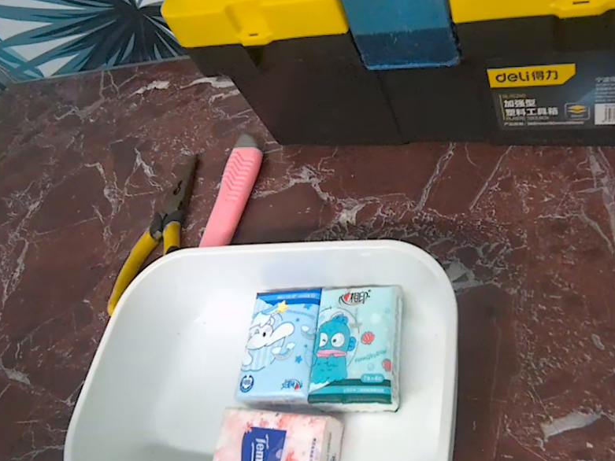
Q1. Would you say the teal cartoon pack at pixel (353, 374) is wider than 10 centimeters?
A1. no

